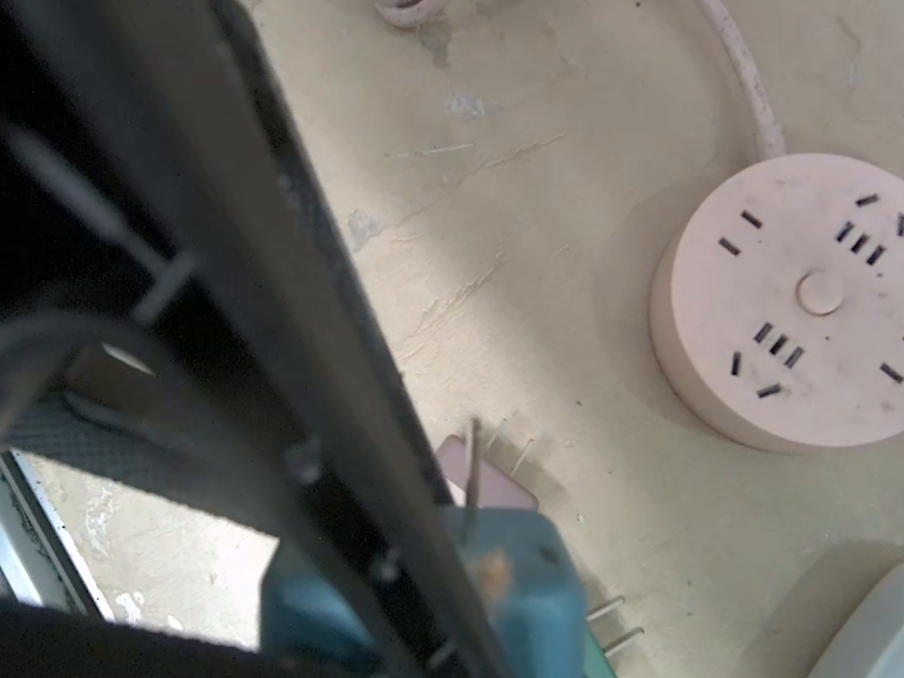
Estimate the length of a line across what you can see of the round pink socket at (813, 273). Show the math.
Physical size ≈ 10.1 cm
Edge pixels: (813, 153), (813, 449)
Size in the image = 449 − 153 = 296 px
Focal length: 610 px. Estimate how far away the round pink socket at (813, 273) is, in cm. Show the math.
Depth = focal length × physical size / size in the image = 610 × 10.1 / 296 = 20.8 cm
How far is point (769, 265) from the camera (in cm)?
21.7
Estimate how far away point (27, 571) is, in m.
0.260
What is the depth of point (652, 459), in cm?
23.8
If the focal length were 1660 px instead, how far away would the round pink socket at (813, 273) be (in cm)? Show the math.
Depth = focal length × physical size / size in the image = 1660 × 10.1 / 296 = 56.6 cm
